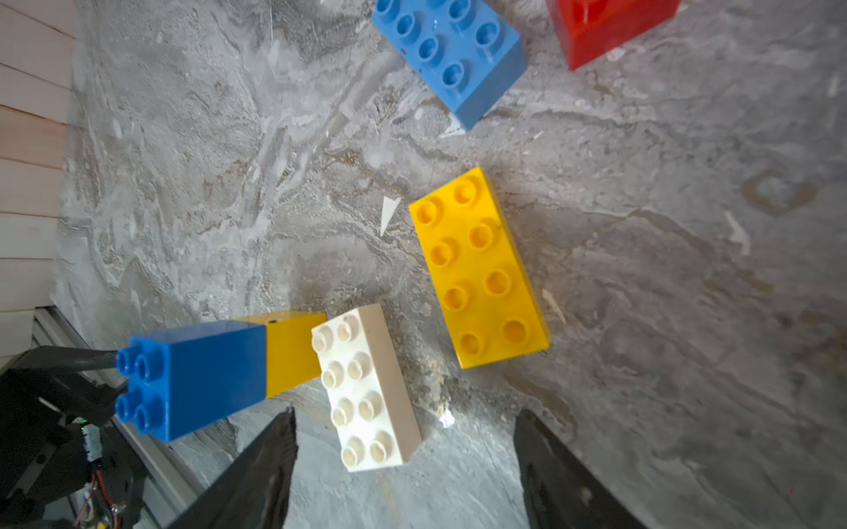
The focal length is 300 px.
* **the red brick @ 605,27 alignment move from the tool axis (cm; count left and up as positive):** -6.3, 10.8
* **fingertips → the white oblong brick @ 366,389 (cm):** 4.0
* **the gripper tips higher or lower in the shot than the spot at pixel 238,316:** lower
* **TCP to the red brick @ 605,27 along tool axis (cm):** 5.4
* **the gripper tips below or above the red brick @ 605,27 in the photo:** below
